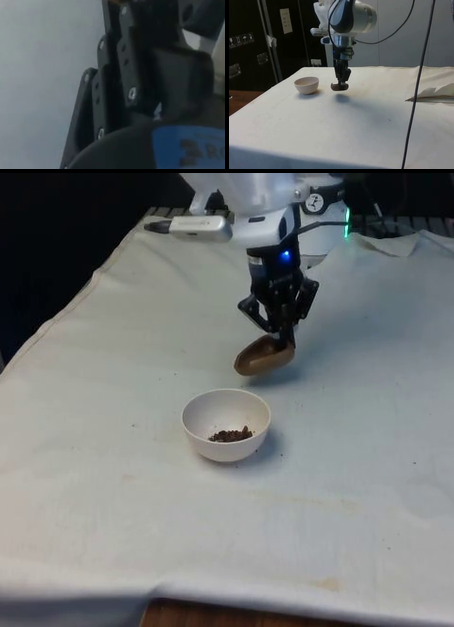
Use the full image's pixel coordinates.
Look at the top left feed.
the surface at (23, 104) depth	0.404 m
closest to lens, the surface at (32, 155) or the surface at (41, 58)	The surface at (41, 58)
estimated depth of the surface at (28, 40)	0.354 m
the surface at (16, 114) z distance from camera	0.416 m
